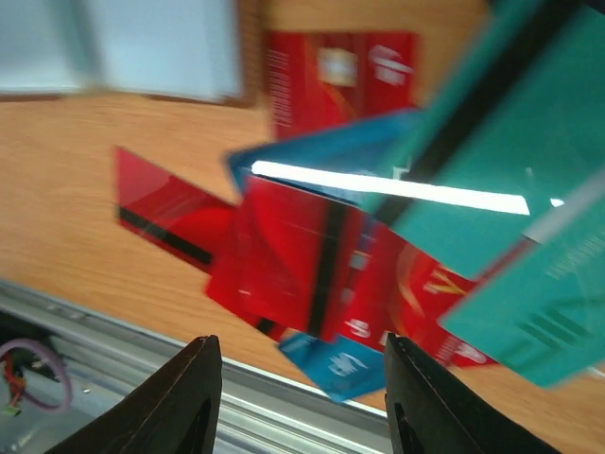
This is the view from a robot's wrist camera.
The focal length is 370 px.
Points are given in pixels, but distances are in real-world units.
Q1. How far is it from the spot at <371, 86> over to the spot at <344, 288>? Reply in plain English.
A1. Around 9.0 cm.

Q2. Can you tell how far the spot at <543, 188> is from the camera? Reply in plain English.
A2. The camera is 11.8 cm from the spot at <543, 188>.

Q3. Quick one: depth of the spot at <230, 306>? Reply in plain English.
A3. Approximately 21.6 cm.

Q4. What distance separates the spot at <332, 24> from the camera? Reply in plain English.
A4. Its depth is about 12.1 cm.

Q5. Which is the far one, the spot at <371, 86> or the spot at <344, 288>? Reply in plain English.
A5. Looks like the spot at <344, 288>.

